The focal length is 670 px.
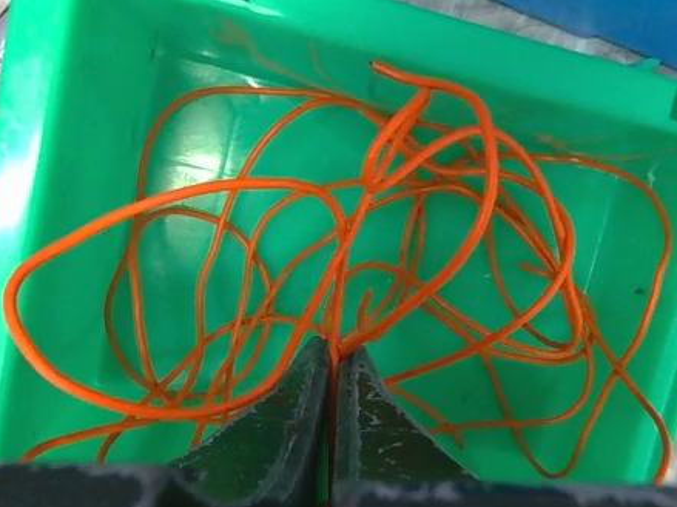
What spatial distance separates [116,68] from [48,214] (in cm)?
4.1

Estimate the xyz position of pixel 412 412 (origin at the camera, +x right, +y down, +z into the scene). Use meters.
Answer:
(0.024, 0.050, 0.208)

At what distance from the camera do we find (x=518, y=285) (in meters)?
0.205

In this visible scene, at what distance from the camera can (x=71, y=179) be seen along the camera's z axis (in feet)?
0.437

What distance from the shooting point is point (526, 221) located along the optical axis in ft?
0.651

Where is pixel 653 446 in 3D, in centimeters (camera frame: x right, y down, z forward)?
(8.6, 5.2, 17.5)

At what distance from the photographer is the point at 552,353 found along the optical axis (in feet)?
0.646

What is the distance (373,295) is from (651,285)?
0.079 metres

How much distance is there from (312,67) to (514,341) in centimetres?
10.6

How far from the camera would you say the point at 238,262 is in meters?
0.197

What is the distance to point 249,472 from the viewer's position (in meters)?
0.077

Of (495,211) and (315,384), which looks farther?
(495,211)

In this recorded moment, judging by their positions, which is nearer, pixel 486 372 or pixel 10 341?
pixel 10 341

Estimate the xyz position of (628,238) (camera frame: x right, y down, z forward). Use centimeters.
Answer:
(8.7, -0.5, 19.6)

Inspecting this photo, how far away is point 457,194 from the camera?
19.7 cm

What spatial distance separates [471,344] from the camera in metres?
0.207

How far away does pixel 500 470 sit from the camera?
0.210m

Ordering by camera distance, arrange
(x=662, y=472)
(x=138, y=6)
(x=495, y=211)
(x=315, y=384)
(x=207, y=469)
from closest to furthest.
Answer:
(x=207, y=469) → (x=315, y=384) → (x=138, y=6) → (x=662, y=472) → (x=495, y=211)

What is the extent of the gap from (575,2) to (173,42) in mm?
104

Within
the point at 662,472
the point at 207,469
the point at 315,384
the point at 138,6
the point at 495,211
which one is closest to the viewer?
the point at 207,469

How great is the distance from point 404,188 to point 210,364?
7.7cm

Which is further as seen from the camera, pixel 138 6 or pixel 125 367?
pixel 125 367

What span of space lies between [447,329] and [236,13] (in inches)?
4.69
